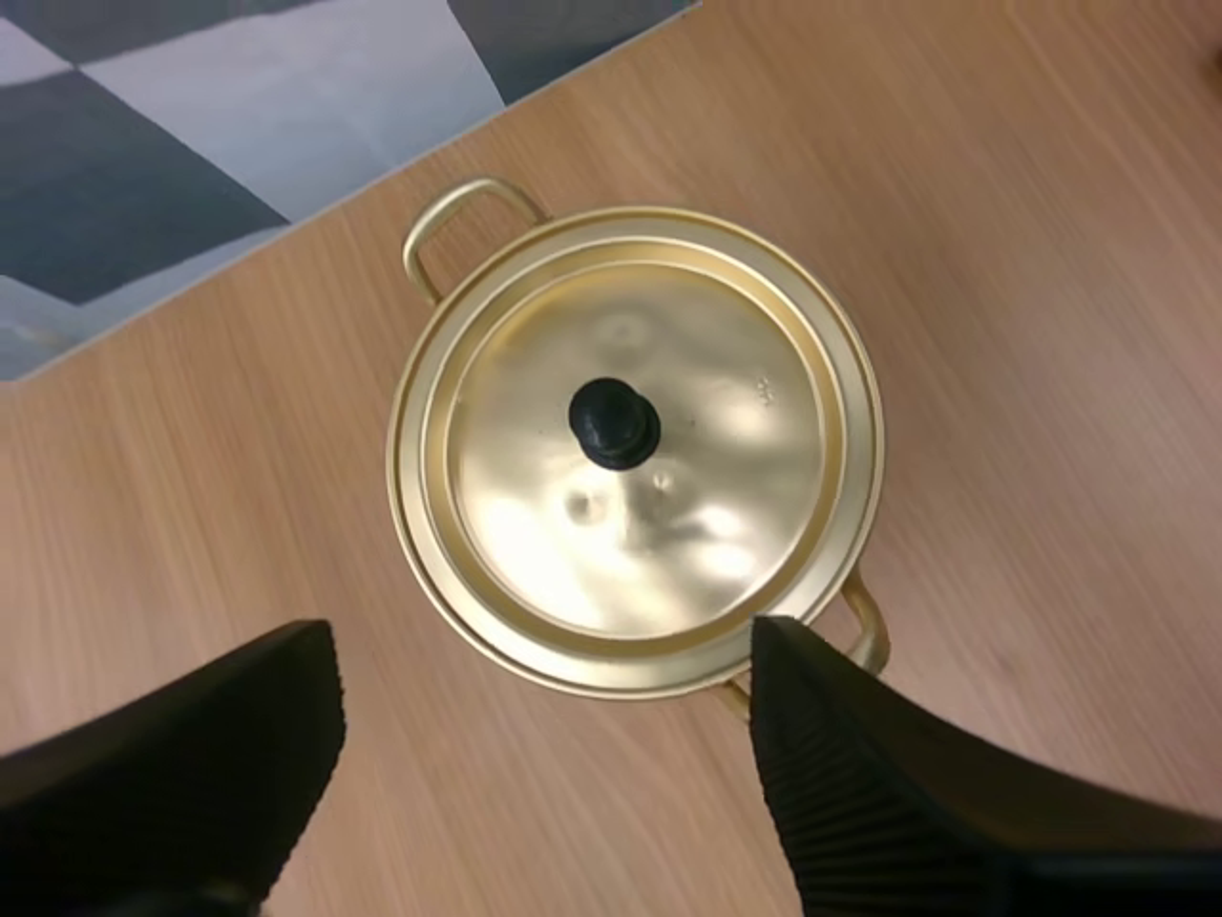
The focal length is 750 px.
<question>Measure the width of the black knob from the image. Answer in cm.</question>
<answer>3.1 centimetres</answer>
